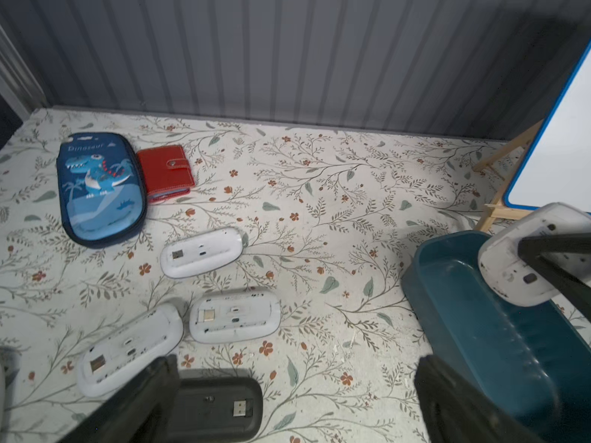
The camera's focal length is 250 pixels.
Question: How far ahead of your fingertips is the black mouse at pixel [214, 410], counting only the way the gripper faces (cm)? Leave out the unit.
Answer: 9.0

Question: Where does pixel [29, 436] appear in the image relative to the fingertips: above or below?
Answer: below

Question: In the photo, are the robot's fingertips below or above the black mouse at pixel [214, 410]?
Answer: above

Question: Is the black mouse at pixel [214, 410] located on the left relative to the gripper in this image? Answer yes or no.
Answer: yes

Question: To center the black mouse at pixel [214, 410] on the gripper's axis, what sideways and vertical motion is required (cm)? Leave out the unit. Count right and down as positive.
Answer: [-8.2, 19.0]

